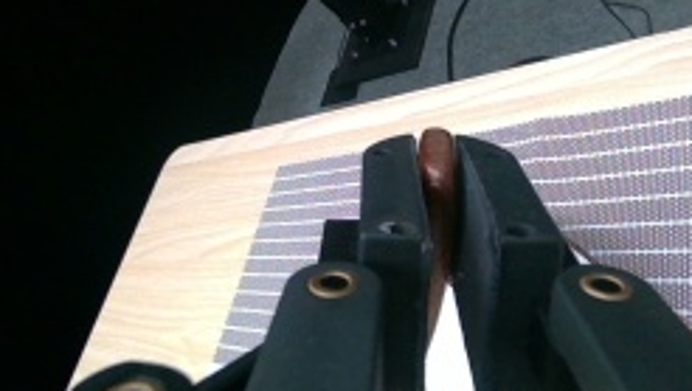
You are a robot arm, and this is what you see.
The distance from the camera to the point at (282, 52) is 1587mm.
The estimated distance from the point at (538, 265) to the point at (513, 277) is 3mm.
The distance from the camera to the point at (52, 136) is 1106mm.
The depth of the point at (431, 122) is 384mm.
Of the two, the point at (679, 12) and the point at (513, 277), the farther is the point at (679, 12).
